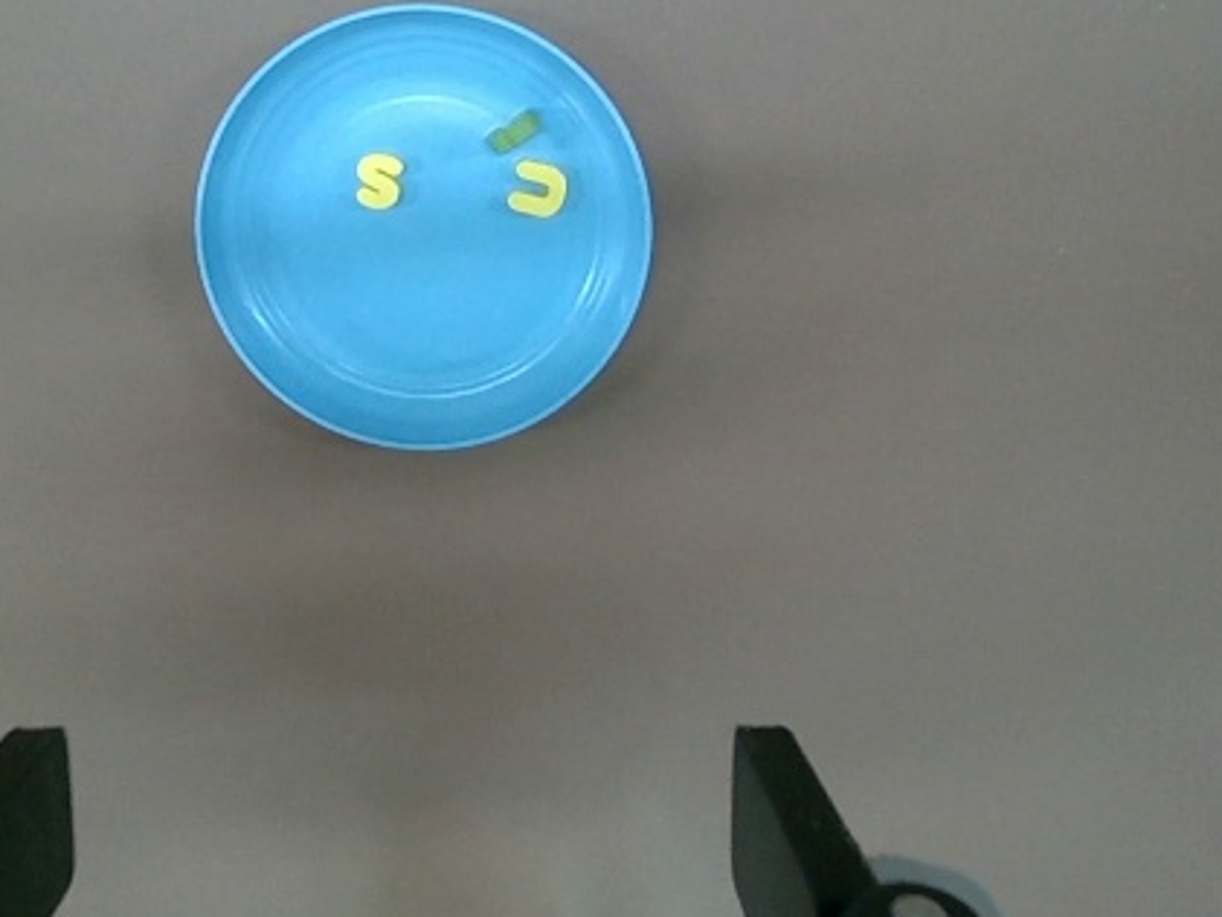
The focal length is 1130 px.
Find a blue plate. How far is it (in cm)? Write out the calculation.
Pixel: (413, 346)
Edge pixels: (195, 226), (654, 226)
Span in pixels = 654 - 195 = 459 px
Actual span ~ 19.8 cm
Distance from the camera = focal length * actual span / span in pixels = 1130 * 19.8 / 459 = 48.7 cm
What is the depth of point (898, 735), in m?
0.59
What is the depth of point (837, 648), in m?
0.58
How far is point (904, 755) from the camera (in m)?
0.60
